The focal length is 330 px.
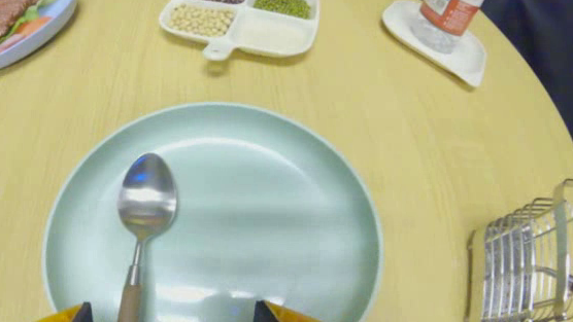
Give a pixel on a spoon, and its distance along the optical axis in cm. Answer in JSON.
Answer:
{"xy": [137, 266], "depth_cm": 16.9}

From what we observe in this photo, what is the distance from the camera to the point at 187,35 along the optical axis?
0.954ft

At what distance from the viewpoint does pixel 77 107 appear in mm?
239

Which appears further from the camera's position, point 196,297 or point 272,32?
point 272,32

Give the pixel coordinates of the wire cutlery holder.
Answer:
[527, 263]

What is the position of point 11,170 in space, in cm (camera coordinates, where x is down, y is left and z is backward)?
(0.8, 21.1, -19.4)

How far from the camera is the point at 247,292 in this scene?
0.605 ft

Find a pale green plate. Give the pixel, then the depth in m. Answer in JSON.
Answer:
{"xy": [274, 201], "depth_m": 0.220}

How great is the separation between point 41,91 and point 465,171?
402 mm

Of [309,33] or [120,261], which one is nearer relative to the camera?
[120,261]

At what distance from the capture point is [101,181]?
19.6 cm

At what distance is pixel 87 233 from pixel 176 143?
0.316 ft

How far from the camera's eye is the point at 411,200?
244 mm

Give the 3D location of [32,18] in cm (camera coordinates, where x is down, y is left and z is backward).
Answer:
(-21.1, 29.0, -28.0)

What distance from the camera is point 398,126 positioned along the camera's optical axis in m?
0.284

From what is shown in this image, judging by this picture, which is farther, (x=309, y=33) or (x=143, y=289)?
(x=309, y=33)

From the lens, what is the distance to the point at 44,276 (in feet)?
0.460

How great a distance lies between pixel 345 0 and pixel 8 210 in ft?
1.568

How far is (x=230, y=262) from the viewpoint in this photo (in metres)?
0.193

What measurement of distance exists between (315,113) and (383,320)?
0.615ft
